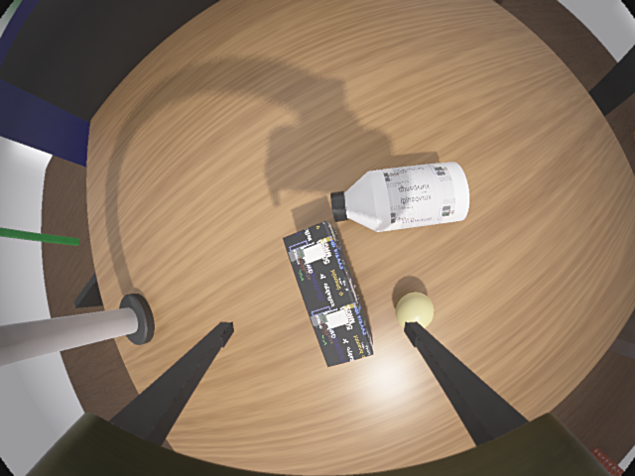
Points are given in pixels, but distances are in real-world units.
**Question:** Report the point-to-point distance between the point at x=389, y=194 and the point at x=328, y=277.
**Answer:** 8.8 centimeters

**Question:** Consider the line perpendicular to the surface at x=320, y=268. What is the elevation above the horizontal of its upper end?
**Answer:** 90 deg

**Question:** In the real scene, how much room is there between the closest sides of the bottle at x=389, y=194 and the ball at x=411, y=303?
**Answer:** 6.5 centimeters

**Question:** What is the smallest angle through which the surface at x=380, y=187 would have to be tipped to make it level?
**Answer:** 8 deg

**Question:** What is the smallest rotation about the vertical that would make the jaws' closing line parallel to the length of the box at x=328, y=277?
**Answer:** 71 deg

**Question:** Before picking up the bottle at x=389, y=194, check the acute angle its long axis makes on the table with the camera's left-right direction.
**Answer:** 6 deg

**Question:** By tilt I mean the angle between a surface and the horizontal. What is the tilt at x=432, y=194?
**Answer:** 15 deg

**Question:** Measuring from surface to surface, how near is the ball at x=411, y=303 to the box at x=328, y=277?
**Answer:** 3.0 centimeters

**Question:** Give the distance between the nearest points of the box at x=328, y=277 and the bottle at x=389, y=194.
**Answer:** 0.5 centimeters

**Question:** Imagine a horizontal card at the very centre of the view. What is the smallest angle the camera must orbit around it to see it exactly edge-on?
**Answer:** 77 deg

